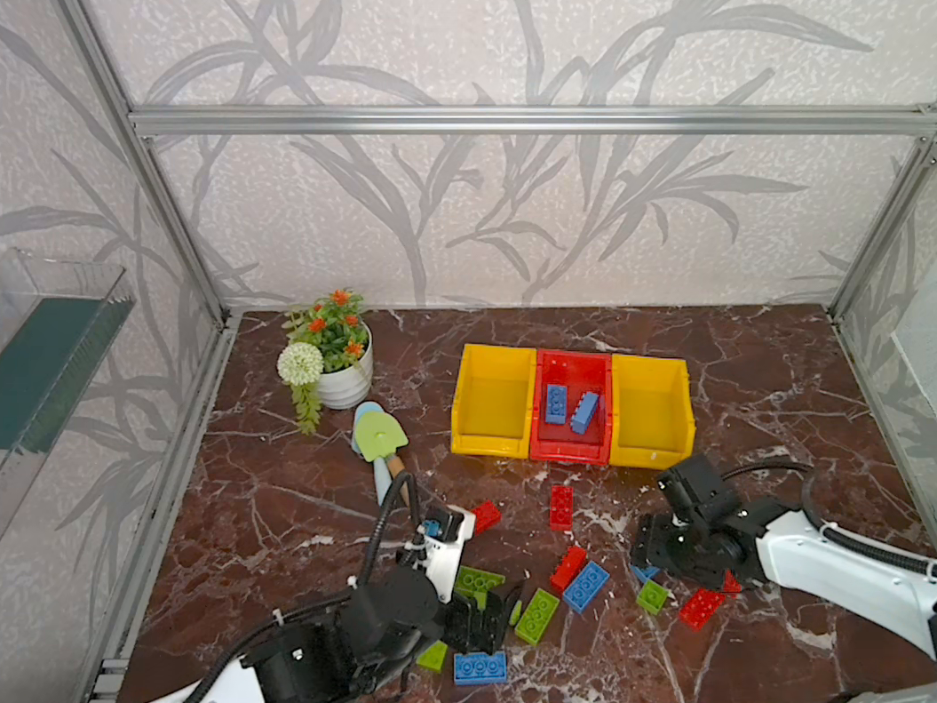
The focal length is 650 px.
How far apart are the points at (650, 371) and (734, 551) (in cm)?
45.4
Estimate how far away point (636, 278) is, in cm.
123.0
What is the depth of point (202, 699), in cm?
51.6
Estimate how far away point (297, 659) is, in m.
0.56
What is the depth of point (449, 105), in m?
0.96
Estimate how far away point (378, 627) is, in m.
0.54
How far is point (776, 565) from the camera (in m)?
0.61
